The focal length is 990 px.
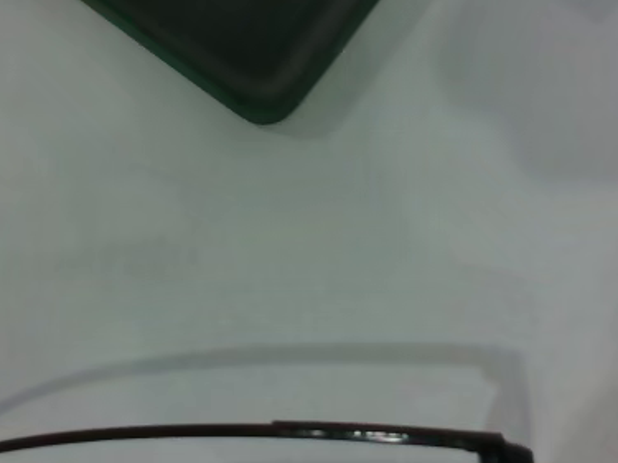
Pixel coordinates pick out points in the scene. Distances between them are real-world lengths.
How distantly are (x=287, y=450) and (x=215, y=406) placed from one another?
0.059 ft

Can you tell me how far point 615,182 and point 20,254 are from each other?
13.0 centimetres

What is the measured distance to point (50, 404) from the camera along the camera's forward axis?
8.32 inches

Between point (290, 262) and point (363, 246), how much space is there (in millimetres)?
16

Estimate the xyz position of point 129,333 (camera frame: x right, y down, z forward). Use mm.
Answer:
(-39, 22, 214)

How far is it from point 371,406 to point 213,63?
8.1cm

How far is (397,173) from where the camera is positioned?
221 mm

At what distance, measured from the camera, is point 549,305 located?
0.217m

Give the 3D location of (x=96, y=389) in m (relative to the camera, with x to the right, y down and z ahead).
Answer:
(-0.046, 0.034, 0.212)

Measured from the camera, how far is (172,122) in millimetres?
221

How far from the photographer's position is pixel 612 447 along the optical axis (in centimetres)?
21.3

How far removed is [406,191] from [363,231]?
0.51 inches

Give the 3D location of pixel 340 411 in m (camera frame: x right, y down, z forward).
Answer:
(0.007, 0.038, 0.212)

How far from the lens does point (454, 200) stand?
0.220m

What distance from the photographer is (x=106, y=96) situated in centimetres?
22.2

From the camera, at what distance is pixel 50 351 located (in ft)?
0.699

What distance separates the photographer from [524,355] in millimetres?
215
